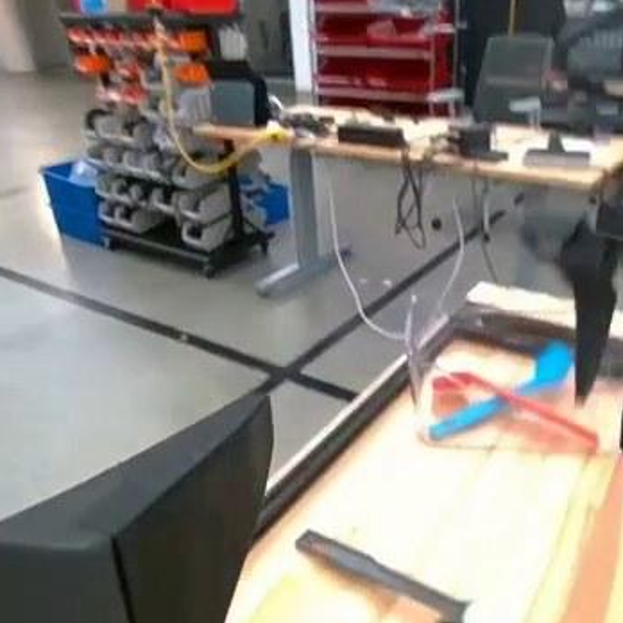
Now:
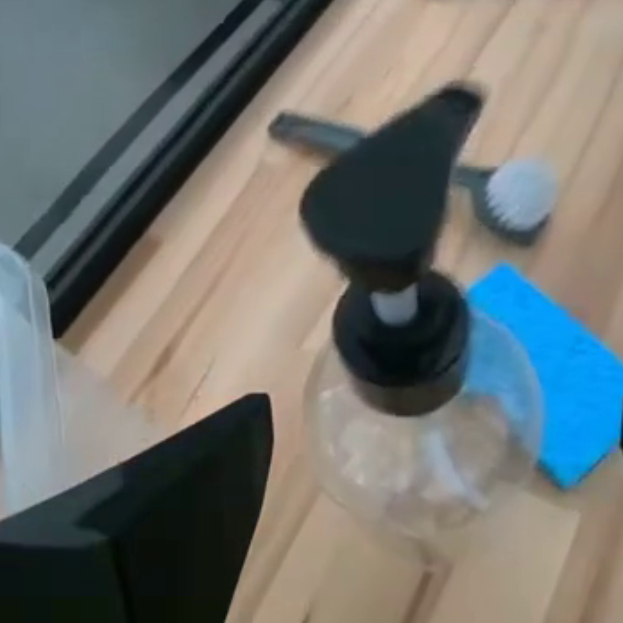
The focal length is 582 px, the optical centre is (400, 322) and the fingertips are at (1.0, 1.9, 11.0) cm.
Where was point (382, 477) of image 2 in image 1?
out of view
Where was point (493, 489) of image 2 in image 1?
out of view
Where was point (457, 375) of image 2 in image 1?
out of view
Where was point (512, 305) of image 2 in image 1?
out of view
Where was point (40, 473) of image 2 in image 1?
out of view
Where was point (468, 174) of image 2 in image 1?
[451, 603]
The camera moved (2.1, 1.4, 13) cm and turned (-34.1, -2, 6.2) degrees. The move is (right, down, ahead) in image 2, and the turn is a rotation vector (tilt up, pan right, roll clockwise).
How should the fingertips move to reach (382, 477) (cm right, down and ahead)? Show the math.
Match in image 1: out of view, so can't triangulate
Depth ≈ 15.4 cm
Right of the camera = (x - centre x) * depth / focal length = (382 - 400) * 15.4 / 582 = -0.5 cm
Down from the camera = (y - centre y) * depth / focal length = (477 - 322) * 15.4 / 582 = 4.1 cm
Offset = (right, down, depth) - fingertips = (-0.5, 4.1, 15.4) - (1.0, 1.9, 11.0) = (-1.5, 2.2, 4.4) cm
Between the fingers? no
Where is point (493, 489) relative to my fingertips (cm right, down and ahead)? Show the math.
Match in image 1: out of view, so can't triangulate
Depth ≈ 16.0 cm
Right of the camera = (x - centre x) * depth / focal length = (493 - 400) * 16.0 / 582 = 2.6 cm
Down from the camera = (y - centre y) * depth / focal length = (489 - 322) * 16.0 / 582 = 4.6 cm
Offset = (right, down, depth) - fingertips = (2.6, 4.6, 16.0) - (1.0, 1.9, 11.0) = (1.6, 2.7, 5.0) cm
Between the fingers? no
